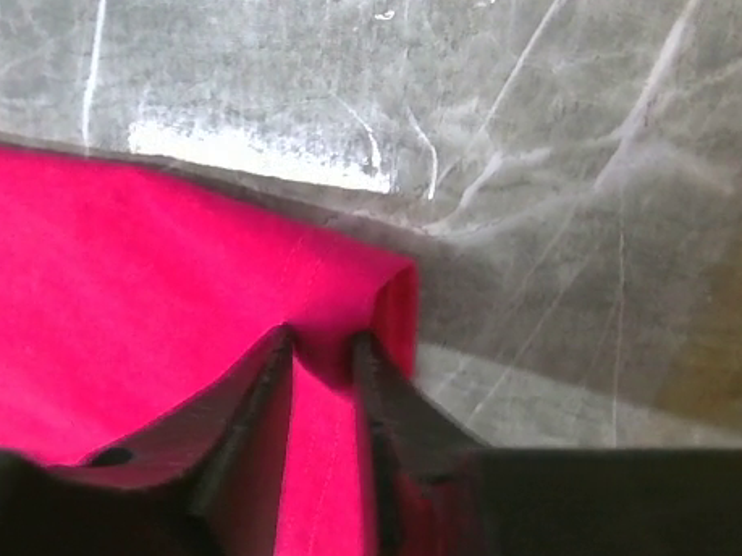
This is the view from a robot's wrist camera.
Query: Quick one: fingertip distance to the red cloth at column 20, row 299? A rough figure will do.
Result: 109 millimeters
